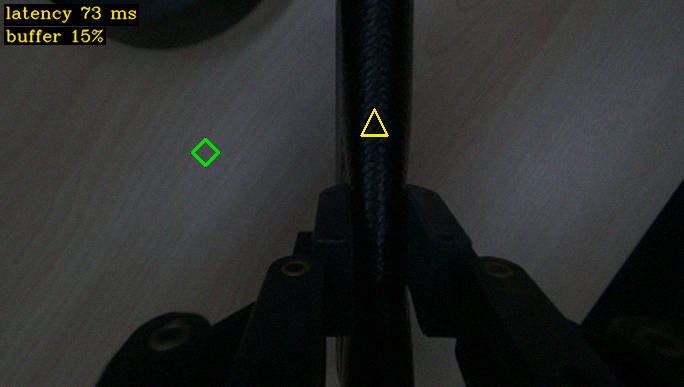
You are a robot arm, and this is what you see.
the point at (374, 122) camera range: 3.7 inches.
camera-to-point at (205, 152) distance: 7.6 inches.
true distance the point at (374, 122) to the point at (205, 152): 5.2 inches.
